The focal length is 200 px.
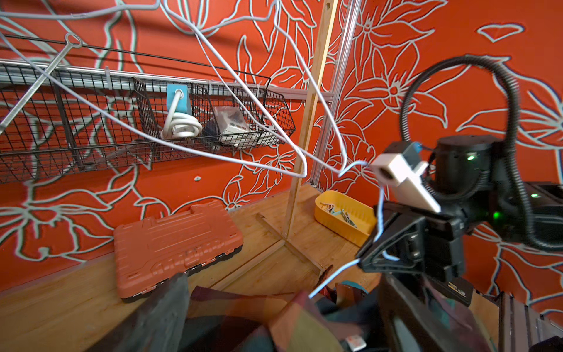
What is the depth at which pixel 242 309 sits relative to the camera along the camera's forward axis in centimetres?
26.7

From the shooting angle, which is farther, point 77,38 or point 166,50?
point 166,50

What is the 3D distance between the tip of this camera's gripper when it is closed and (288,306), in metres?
0.128

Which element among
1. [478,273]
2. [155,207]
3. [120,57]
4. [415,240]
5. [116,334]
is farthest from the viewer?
[478,273]

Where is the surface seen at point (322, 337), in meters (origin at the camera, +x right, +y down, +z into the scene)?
(0.035, 0.148, 0.186)

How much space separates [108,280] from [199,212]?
0.231m

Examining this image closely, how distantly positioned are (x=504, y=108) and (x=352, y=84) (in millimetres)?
467

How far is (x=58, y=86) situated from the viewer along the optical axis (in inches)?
12.88

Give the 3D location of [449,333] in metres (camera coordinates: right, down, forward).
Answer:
(0.051, 0.047, 0.061)

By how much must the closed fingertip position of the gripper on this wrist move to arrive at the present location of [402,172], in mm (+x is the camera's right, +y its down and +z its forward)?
(131, -49, 125)

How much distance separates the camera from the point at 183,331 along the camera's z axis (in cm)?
23.9

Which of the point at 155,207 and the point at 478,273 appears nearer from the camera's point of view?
the point at 155,207

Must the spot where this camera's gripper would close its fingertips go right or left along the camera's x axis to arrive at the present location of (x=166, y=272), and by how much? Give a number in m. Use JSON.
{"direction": "left", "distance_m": 0.253}

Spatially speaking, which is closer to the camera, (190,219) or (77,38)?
(77,38)

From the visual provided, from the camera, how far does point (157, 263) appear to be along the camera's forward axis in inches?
16.69

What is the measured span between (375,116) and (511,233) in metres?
0.621

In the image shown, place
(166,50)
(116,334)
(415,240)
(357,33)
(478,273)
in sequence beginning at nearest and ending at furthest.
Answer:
(116,334)
(415,240)
(166,50)
(478,273)
(357,33)

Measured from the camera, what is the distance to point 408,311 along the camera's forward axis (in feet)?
0.227

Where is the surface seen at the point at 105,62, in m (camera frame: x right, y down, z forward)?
(-0.341, -0.192, 0.373)

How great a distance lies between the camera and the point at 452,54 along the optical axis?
0.580m

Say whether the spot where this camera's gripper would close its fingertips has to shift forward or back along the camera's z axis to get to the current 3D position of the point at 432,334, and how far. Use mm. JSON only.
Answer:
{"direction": "back", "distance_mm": 36}

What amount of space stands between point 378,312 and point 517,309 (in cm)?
62.2

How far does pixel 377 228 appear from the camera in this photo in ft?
0.815

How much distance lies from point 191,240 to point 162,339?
46.8cm

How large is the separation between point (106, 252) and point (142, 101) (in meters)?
0.377

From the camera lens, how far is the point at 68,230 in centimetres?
43.9

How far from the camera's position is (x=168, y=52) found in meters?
0.432
